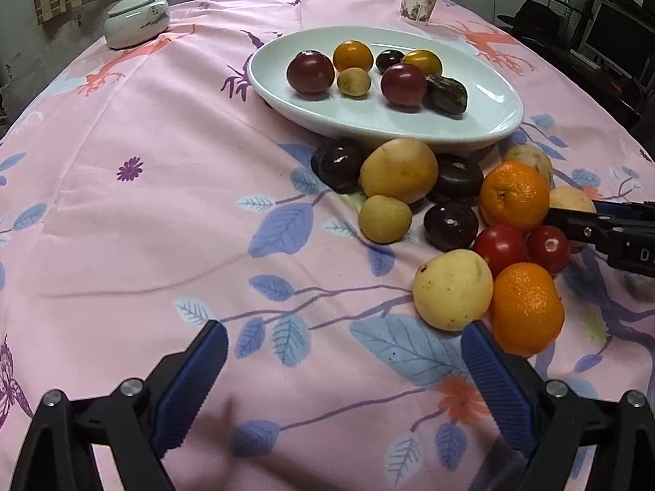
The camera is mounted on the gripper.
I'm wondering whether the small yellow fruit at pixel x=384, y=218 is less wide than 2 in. yes
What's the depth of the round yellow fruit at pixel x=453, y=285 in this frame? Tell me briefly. The depth is 5.1 in.
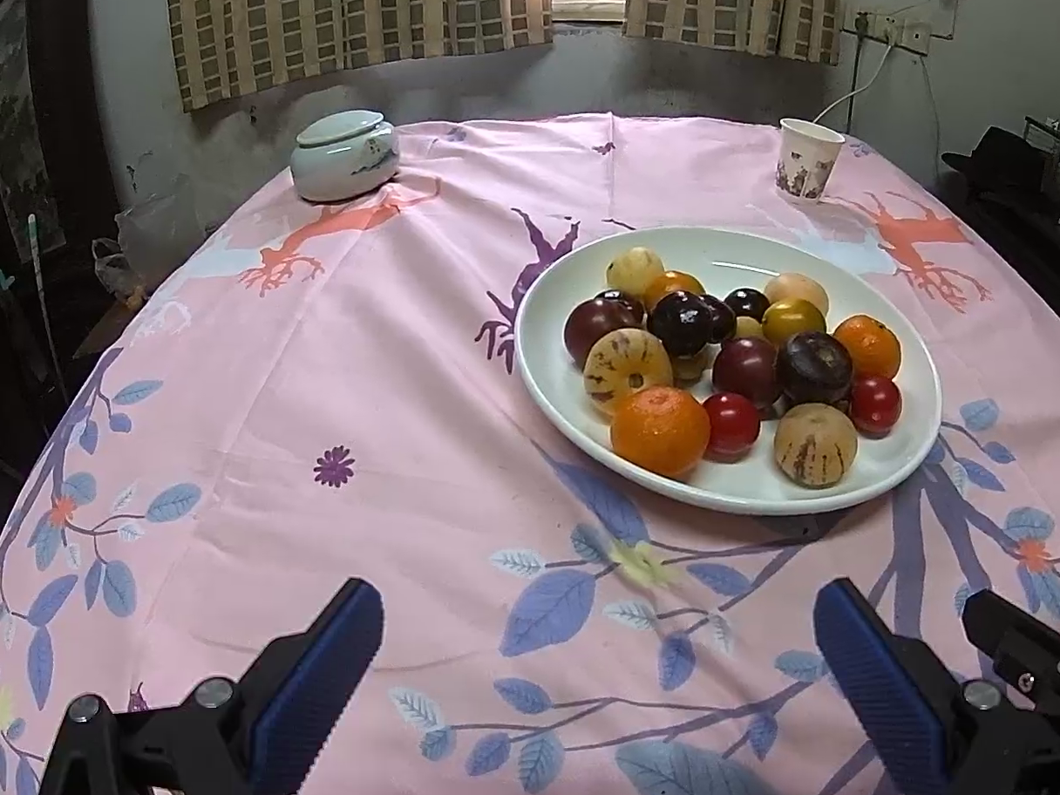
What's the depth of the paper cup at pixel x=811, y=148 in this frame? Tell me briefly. The depth is 18.3 in.
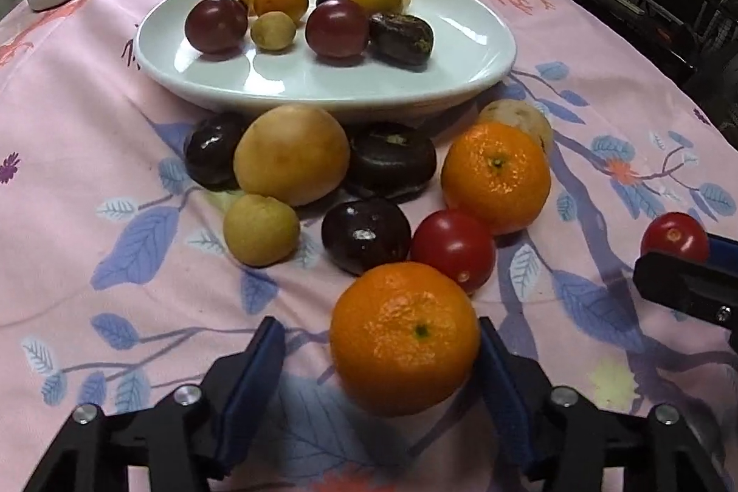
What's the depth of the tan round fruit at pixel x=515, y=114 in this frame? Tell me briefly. The depth is 6.5 in.
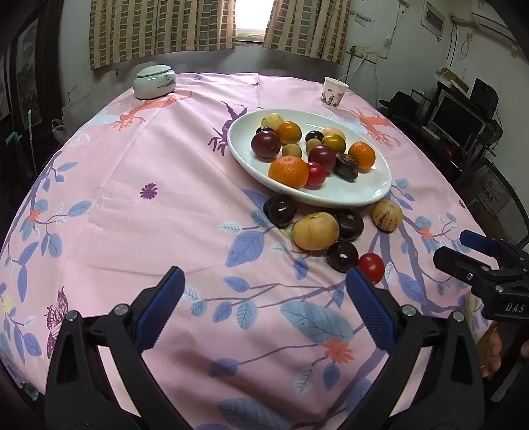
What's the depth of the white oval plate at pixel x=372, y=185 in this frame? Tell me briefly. The depth is 10.8 in.
